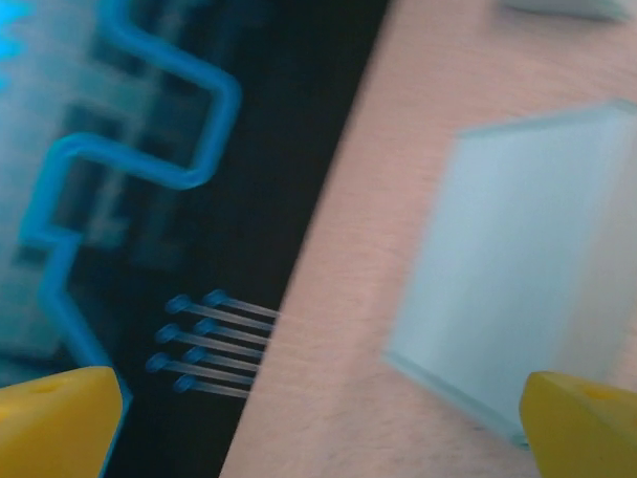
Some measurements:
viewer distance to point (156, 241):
0.454 m
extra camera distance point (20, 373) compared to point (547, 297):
0.253 m
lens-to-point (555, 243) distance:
0.178 m
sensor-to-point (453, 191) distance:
0.247 m
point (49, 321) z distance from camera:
0.428 m
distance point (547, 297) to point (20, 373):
0.501 m
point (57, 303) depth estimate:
0.428 m
